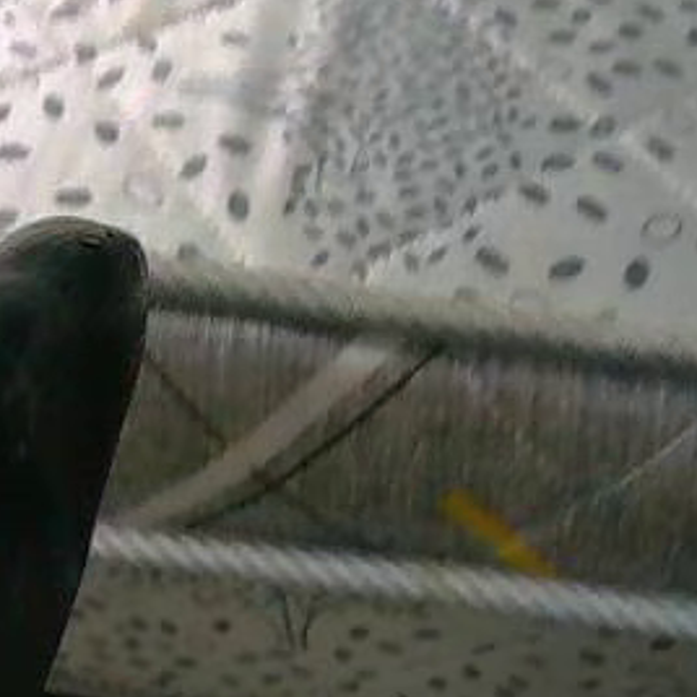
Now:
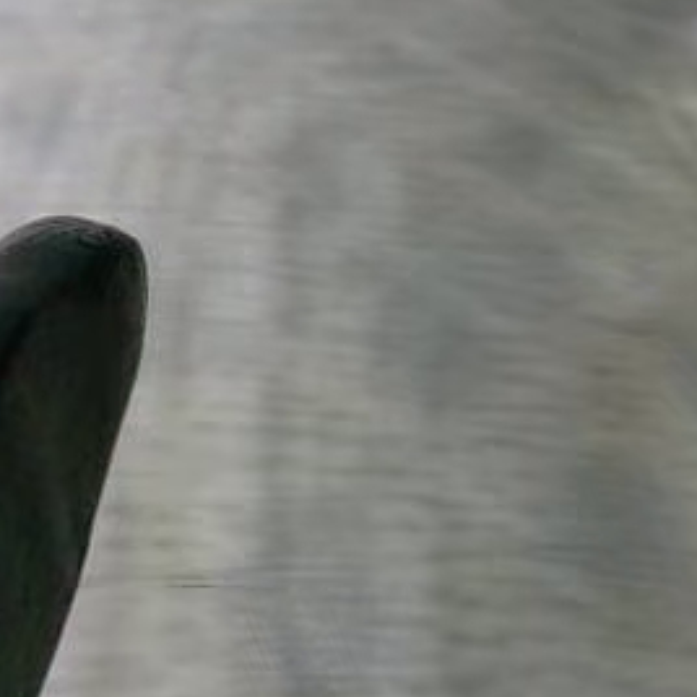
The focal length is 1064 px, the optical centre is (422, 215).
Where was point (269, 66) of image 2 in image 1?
out of view
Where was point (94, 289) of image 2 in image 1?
on the gripper
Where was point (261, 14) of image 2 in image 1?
out of view
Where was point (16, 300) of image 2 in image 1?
on the gripper
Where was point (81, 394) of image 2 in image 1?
on the gripper
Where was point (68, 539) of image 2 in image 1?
on the gripper
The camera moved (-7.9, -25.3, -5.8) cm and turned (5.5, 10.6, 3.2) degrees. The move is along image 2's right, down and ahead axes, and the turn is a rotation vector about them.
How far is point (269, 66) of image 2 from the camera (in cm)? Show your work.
In image 1: out of view, so can't triangulate
Depth by eye ≈ 72.5 cm
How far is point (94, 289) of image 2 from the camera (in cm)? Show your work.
In image 1: it moves with the camera, so can't triangulate
Depth by eye ≈ 9.1 cm
